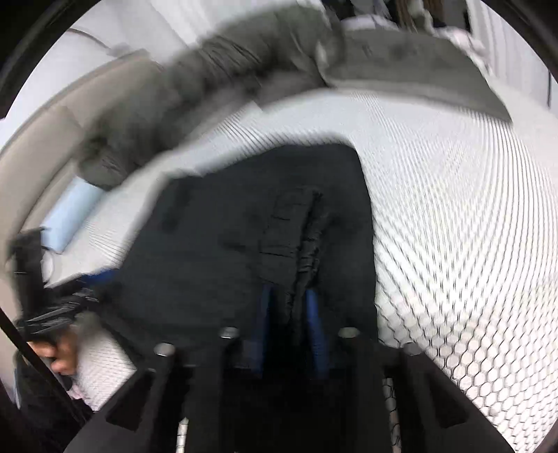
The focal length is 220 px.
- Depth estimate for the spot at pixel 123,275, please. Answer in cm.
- Looks like 19.4 cm.
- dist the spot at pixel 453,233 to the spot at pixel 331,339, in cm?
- approx 17.2 cm
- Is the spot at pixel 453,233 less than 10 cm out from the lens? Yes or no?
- No
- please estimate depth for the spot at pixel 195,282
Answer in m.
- The depth is 0.167 m.
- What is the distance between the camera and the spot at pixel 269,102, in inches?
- Roughly 20.6 in from the viewpoint.
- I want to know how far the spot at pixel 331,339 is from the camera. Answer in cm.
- Somewhere near 7.6 cm.
